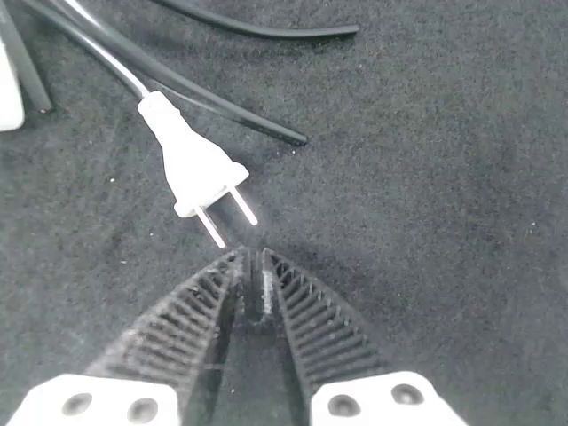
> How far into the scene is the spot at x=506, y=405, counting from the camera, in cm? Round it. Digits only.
14
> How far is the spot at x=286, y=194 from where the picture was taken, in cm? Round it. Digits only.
13
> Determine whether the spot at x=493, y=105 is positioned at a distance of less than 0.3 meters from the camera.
Yes.
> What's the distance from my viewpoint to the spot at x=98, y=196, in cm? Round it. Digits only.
13
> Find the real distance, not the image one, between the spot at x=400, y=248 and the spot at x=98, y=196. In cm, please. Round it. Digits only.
10
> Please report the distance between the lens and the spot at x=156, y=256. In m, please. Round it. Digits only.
0.13
